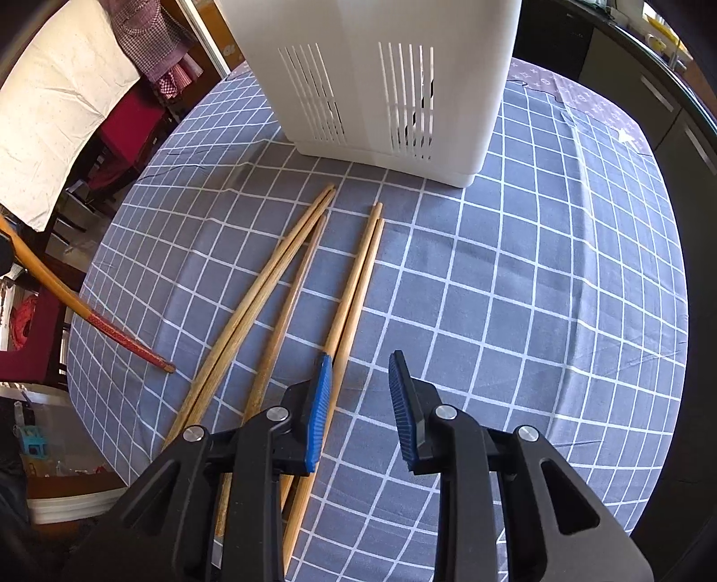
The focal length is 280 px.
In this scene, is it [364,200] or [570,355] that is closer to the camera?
[570,355]

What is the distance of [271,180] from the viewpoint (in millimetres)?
187

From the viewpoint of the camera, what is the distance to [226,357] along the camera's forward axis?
14.9 centimetres

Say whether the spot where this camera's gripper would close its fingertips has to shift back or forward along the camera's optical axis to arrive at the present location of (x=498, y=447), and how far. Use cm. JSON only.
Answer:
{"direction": "back", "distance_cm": 6.3}

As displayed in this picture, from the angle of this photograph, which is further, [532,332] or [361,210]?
[361,210]

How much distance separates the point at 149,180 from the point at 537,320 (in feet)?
1.261

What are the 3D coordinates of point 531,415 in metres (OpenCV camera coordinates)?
(0.093, 0.064, 0.115)

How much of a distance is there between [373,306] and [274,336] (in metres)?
0.058

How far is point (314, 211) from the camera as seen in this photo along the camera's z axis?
167mm

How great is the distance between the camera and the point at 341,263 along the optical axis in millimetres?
157

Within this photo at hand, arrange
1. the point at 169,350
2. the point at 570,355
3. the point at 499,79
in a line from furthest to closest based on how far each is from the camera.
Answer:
the point at 169,350 > the point at 570,355 > the point at 499,79

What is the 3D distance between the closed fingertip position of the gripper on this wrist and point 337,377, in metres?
0.014

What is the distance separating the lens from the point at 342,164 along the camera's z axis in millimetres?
180

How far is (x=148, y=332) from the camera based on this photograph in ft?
0.557

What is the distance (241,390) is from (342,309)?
77mm

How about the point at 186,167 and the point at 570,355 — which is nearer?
the point at 570,355

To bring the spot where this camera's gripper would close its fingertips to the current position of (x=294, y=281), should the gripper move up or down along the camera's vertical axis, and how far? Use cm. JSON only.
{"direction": "up", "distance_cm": 4.5}

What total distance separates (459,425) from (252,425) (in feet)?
0.200

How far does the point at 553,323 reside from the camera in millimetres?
126

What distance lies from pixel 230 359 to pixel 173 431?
7.3 cm

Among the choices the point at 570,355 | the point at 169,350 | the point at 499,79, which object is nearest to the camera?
the point at 499,79

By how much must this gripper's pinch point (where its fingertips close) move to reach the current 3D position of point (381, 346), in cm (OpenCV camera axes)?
(1.2, -1.0, 1.1)

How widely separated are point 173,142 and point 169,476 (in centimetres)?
35.4

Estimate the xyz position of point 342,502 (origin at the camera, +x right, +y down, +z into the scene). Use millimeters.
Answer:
(-7, 112, 119)

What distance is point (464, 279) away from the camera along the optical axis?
0.469 feet

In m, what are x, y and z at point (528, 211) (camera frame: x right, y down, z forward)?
(0.111, -0.054, 0.147)

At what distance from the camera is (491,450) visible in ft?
0.210
